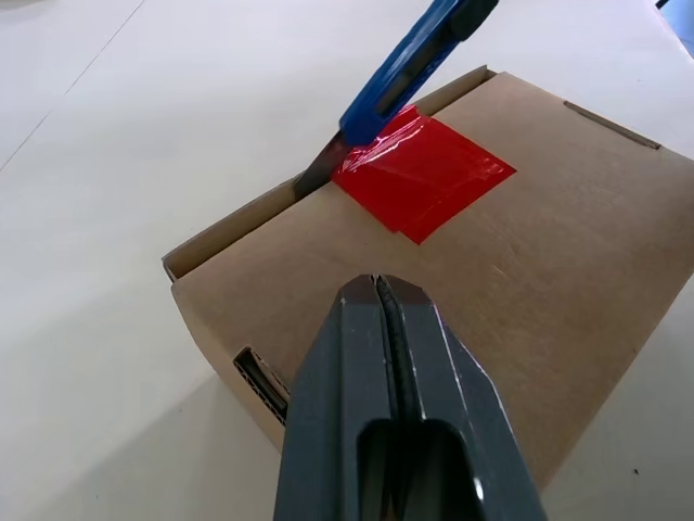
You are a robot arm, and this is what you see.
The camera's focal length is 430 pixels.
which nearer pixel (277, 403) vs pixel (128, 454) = Pixel (277, 403).
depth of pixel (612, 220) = 4.9 in.
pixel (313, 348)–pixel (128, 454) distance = 4.0 in.
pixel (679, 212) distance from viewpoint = 5.0 in.
